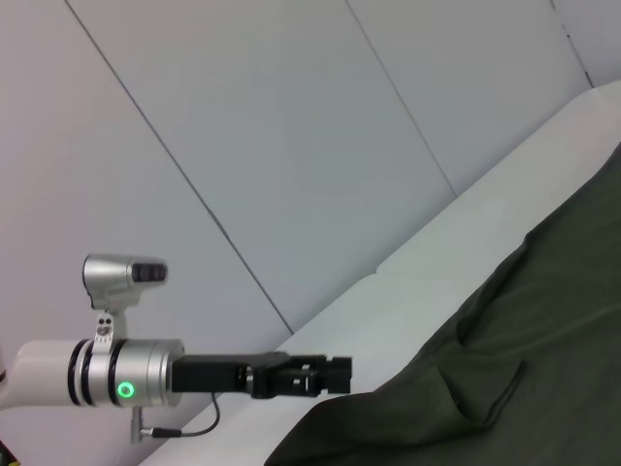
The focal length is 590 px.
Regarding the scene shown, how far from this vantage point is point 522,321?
0.554m

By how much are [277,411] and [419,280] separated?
260 mm

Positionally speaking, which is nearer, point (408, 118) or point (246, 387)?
point (246, 387)

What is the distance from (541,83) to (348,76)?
0.406 metres

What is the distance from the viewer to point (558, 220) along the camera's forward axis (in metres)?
0.702

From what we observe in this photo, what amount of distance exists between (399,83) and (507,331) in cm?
56.8

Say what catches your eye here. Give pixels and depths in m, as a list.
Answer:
- shirt (524, 388): 0.466 m

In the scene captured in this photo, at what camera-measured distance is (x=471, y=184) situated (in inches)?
42.01

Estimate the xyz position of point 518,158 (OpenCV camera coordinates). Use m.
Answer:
(0.350, -0.133, 1.021)

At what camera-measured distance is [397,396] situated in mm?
538

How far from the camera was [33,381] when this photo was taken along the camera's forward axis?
1.592 ft

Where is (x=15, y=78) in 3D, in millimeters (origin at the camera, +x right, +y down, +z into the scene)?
(-384, -201, 758)

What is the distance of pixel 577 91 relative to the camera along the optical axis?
45.25 inches

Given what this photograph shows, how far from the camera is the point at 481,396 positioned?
1.582ft

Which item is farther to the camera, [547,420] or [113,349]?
[113,349]

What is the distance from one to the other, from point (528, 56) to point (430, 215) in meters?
0.361

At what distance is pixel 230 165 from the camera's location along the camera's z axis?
881mm

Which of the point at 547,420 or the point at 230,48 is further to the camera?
the point at 230,48
